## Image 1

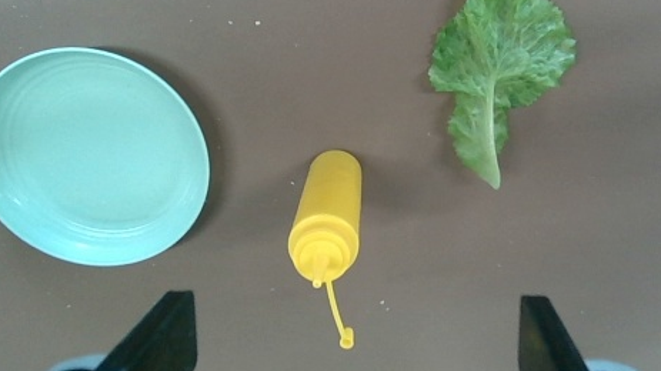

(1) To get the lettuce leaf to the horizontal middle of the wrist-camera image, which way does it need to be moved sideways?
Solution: Left
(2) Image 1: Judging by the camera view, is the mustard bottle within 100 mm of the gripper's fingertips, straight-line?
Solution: No
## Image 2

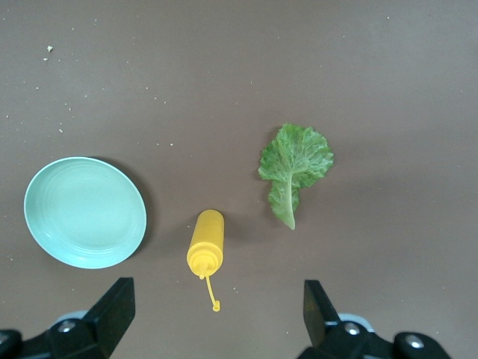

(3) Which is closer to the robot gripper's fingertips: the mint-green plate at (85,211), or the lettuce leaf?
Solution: The lettuce leaf
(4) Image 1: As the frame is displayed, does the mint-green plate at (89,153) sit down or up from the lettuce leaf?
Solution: Down
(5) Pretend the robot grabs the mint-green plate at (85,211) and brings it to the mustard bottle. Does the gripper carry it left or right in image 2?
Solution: Right
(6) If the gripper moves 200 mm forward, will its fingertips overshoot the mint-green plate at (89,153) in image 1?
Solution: No
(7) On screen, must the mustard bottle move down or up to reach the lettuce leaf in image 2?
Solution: Up
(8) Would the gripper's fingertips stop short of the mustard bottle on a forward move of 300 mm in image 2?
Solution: No
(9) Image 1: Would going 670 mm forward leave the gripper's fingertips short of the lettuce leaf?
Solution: No
